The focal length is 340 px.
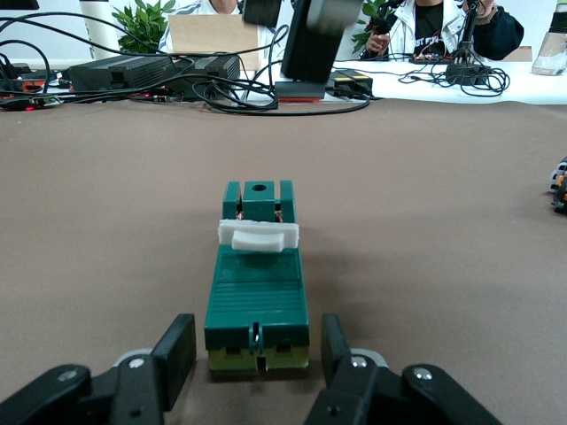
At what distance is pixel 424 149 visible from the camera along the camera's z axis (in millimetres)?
401

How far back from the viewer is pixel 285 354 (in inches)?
5.75

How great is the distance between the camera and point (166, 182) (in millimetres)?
322

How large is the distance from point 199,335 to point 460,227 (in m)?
0.198

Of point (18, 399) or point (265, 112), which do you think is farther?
point (265, 112)

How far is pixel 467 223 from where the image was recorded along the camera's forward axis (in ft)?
0.847

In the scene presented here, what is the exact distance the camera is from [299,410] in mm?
137

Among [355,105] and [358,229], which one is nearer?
[358,229]

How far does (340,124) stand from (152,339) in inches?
15.81

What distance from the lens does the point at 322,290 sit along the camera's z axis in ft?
0.646

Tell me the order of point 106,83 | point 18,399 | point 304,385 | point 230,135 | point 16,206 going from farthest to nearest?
point 106,83 > point 230,135 > point 16,206 > point 304,385 > point 18,399

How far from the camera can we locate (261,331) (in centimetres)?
13.8

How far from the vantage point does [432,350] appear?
16.1cm

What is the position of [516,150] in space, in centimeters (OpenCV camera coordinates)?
(27.1, -7.8, 40.0)

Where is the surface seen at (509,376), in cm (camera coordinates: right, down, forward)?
(9.8, 7.0, 14.9)

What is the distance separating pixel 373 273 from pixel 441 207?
110mm

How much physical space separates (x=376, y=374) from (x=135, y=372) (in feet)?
0.250

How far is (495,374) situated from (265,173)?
0.248 meters

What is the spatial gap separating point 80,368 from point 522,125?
0.582 metres

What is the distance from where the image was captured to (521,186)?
0.314 metres

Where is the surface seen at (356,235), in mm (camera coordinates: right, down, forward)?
(50, 13, 246)

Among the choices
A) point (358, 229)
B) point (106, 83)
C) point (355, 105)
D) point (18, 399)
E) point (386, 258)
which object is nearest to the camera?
point (18, 399)

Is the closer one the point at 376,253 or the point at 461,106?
the point at 376,253
